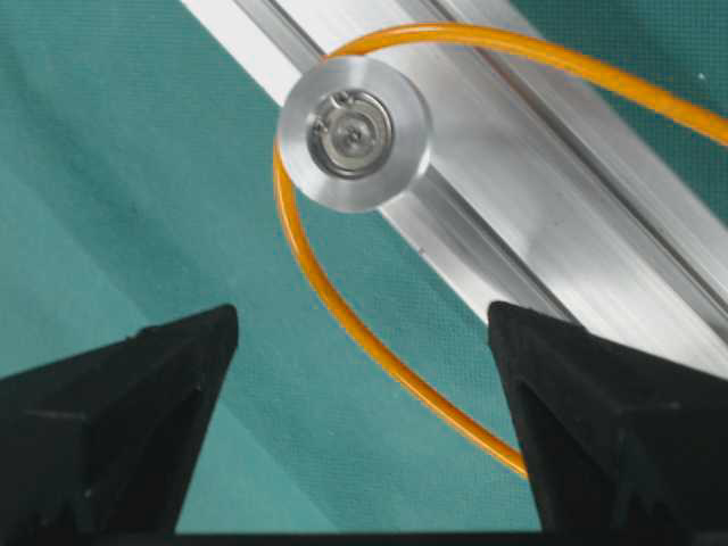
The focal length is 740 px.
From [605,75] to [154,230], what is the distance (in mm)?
158

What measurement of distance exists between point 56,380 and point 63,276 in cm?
18.2

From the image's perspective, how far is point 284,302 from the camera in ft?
0.801

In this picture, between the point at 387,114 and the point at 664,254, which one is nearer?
the point at 387,114

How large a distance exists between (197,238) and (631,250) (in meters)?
0.137

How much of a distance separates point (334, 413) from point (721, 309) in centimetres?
12.2

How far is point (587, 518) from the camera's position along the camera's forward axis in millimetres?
116

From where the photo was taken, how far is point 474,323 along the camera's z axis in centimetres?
23.0

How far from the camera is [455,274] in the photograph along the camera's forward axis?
20.1 cm

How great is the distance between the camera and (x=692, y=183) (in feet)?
0.678

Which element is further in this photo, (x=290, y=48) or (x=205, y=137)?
(x=205, y=137)

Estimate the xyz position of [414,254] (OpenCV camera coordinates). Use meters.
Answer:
(0.017, -0.009, 0.232)

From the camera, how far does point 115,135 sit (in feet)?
0.813

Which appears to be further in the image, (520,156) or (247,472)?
(247,472)

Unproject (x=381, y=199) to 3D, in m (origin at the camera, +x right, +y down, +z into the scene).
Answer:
(0.005, -0.018, 0.154)

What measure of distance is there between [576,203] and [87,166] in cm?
16.2

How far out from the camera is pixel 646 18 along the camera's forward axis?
0.205m

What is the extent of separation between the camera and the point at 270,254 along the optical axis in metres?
0.243

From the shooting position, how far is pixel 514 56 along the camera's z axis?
0.617 feet

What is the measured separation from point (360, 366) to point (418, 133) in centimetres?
10.8

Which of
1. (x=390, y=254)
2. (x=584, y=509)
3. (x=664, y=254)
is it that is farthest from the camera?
(x=390, y=254)

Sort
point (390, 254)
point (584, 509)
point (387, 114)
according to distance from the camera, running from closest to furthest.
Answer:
1. point (584, 509)
2. point (387, 114)
3. point (390, 254)

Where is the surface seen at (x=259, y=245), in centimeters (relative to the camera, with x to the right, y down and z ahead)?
(-3.3, -1.3, 24.3)
